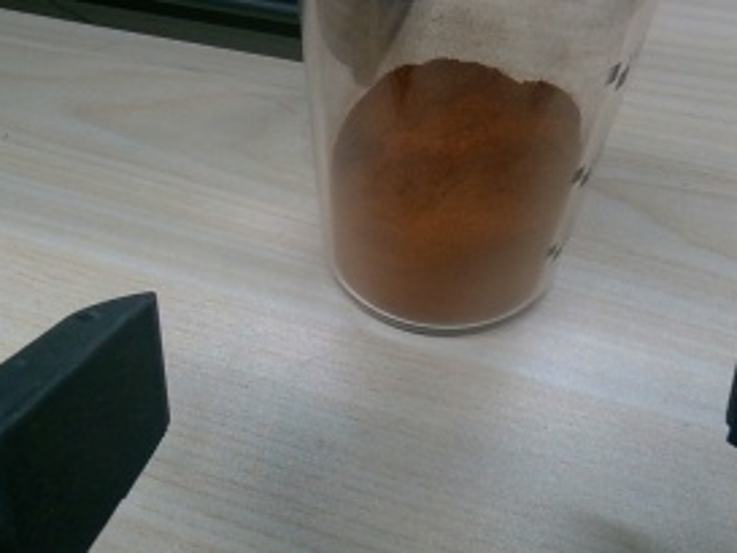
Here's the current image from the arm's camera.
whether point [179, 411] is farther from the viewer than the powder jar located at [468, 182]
Yes
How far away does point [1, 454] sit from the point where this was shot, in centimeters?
5.8 cm
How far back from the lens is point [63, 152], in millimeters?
223 mm
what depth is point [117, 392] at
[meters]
0.077 m
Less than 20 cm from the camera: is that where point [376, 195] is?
Yes
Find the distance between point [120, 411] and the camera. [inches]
3.1 in
